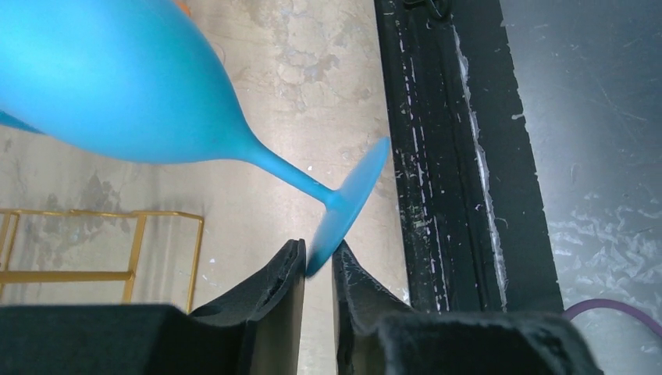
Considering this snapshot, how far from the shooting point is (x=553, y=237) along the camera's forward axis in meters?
0.31

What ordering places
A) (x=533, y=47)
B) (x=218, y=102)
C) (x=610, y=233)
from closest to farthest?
(x=218, y=102) → (x=610, y=233) → (x=533, y=47)

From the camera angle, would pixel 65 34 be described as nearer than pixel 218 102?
Yes

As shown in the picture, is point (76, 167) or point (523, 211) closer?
point (523, 211)

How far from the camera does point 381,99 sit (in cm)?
38.8

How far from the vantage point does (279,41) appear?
443mm

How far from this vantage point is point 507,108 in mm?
339

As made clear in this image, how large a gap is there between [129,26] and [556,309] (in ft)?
1.18

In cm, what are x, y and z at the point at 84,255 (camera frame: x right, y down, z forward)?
(-35.2, 9.1, 46.4)

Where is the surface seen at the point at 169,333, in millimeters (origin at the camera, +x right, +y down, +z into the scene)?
(-17, 15, 34)

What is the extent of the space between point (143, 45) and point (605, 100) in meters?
0.38

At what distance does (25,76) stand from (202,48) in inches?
2.33

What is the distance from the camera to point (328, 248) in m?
0.13

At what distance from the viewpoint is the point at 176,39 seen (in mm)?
126

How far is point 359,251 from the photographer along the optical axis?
0.36 metres

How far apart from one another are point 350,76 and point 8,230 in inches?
22.58

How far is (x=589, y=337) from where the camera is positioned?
0.28m
